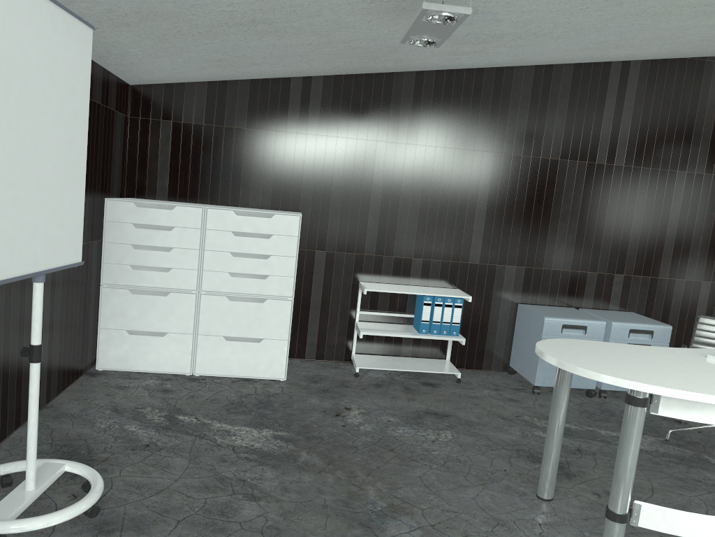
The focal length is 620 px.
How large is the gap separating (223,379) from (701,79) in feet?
14.3

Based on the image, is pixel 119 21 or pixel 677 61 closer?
pixel 119 21

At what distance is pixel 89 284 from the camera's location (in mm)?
4020

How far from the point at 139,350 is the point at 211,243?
886 millimetres

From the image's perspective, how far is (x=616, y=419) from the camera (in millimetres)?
4163

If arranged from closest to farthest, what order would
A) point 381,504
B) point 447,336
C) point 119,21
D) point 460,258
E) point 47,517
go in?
point 47,517, point 381,504, point 119,21, point 447,336, point 460,258

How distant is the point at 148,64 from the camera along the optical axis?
13.0 feet

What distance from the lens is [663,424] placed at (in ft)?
13.6

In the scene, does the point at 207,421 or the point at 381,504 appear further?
the point at 207,421

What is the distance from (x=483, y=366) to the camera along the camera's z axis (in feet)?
16.7

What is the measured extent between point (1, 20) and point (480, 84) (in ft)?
11.9

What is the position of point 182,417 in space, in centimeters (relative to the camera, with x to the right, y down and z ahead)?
(-99, 84, 351)

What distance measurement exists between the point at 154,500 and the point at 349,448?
107cm

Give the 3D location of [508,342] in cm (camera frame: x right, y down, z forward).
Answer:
(124, 61, 509)

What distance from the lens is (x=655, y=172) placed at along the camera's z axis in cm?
500

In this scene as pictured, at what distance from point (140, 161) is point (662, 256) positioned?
421 cm

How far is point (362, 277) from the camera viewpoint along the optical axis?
4886 millimetres

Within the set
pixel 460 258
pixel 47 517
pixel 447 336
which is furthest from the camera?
pixel 460 258

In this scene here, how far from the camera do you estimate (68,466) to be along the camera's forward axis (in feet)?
8.55

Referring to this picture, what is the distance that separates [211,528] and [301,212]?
8.81 ft

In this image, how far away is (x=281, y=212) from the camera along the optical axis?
4.39 m

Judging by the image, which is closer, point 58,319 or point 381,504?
point 381,504

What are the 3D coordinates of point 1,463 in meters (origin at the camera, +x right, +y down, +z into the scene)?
(-1.60, 0.87, 2.77)
